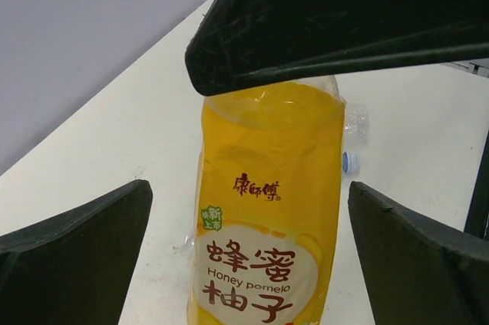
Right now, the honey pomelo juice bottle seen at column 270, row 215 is 4.6 cm from the gripper tips.
